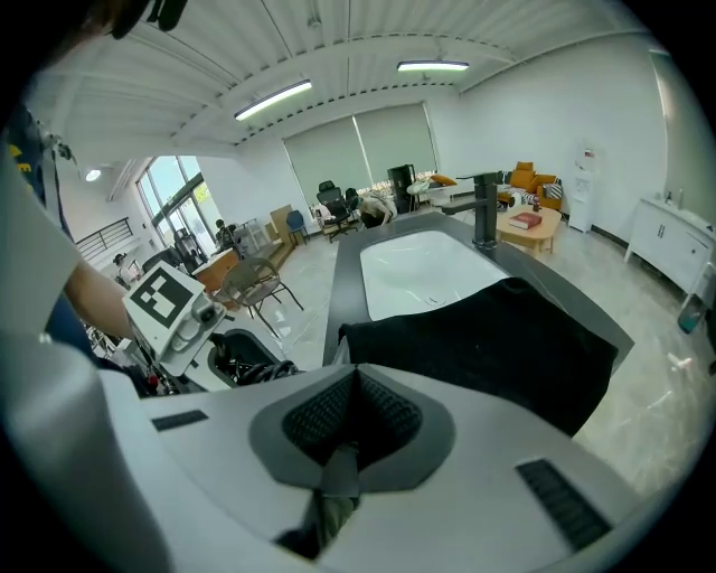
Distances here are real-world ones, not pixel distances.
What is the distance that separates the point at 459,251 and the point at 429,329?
314 millimetres

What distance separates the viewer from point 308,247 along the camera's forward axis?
12.112 ft

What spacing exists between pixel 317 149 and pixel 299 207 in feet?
4.961

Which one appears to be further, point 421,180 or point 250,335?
point 421,180

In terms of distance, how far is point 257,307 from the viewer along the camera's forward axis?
2.136m

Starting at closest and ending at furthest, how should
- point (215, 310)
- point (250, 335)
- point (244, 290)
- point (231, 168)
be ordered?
point (215, 310) → point (250, 335) → point (244, 290) → point (231, 168)

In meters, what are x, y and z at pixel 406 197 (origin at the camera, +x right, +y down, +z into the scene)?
(1.146, -1.975, 3.623)

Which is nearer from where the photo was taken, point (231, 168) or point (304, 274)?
point (304, 274)

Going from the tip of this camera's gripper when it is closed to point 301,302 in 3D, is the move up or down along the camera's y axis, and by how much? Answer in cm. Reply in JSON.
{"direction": "down", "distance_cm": 19.3}

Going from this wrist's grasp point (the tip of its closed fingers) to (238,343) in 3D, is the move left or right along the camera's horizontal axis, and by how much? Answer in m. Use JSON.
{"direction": "left", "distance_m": 0.149}

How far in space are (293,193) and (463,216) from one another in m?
3.874

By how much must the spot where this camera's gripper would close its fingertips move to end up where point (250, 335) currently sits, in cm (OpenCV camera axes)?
(-13.1, 1.5, 8.3)

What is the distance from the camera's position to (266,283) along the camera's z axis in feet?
5.399

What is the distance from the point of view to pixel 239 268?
59.92 inches

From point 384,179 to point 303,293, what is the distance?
3523mm

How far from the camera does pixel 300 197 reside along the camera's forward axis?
12.765 ft

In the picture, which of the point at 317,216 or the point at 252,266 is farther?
the point at 317,216

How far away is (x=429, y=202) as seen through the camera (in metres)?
3.745

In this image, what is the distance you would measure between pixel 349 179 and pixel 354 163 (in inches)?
15.80

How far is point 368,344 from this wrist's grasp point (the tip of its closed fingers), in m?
0.123

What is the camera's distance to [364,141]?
3.346 m

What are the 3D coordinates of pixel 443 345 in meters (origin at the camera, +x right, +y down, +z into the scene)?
(0.113, 0.084, 0.201)

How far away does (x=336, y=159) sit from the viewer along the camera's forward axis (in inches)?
139.51

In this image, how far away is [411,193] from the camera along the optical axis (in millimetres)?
3250

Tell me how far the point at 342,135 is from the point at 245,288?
3.987 m

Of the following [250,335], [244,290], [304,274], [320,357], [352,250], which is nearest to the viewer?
[250,335]

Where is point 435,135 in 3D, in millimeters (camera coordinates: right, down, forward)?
(1901, -3557, 3120)
